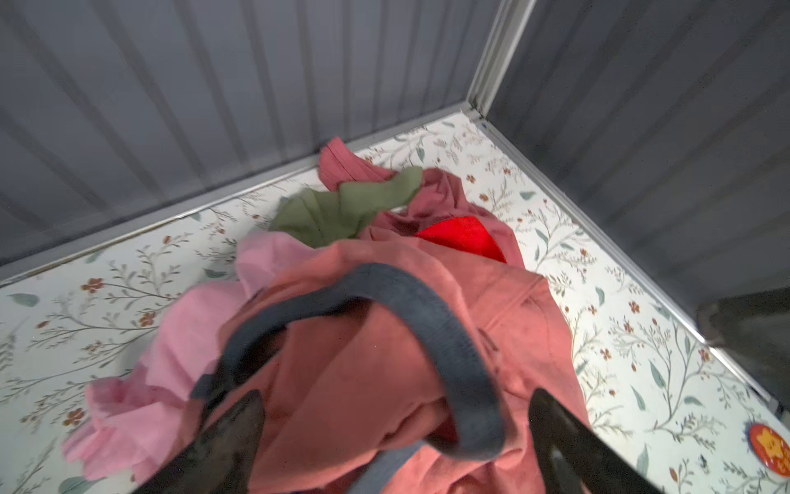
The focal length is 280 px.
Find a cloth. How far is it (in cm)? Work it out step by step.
Pixel: (322, 218)
Endpoints: (270, 227), (412, 197)
Span in pixels = √((412 − 270)² + (227 − 197)²) = 145 px
Physical span ≈ 18.7 cm
Distance from the camera = focal length × physical span ÷ span in pixels = 280 × 18.7 ÷ 145 = 36.1 cm
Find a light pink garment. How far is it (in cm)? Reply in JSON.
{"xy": [135, 405], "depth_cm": 21.7}
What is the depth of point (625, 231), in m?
0.48
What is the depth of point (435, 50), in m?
0.46
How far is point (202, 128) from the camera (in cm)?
34.0
